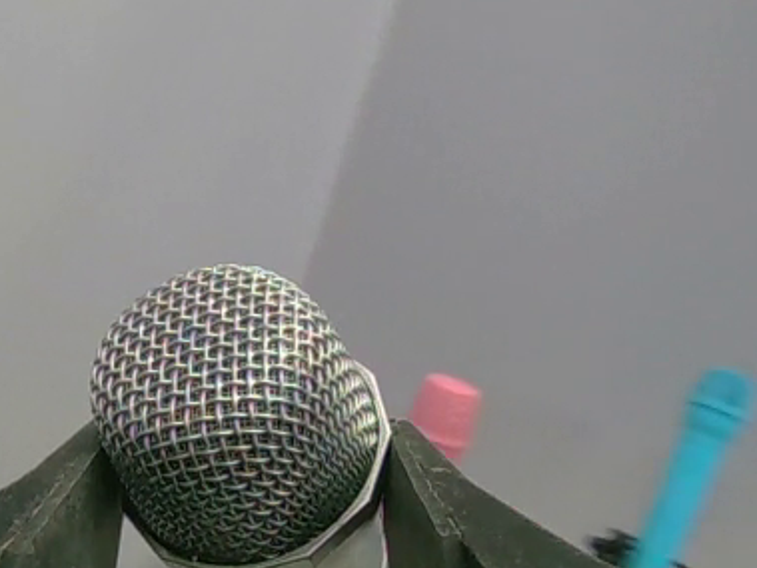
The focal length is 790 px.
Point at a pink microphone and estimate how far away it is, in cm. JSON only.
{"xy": [446, 413], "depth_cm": 51.4}
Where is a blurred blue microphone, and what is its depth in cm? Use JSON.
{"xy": [692, 461], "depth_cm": 62.4}
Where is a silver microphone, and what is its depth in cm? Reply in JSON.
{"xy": [236, 421], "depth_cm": 11.1}
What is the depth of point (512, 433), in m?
0.843
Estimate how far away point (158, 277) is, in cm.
57.3
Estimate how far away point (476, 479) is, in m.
0.880
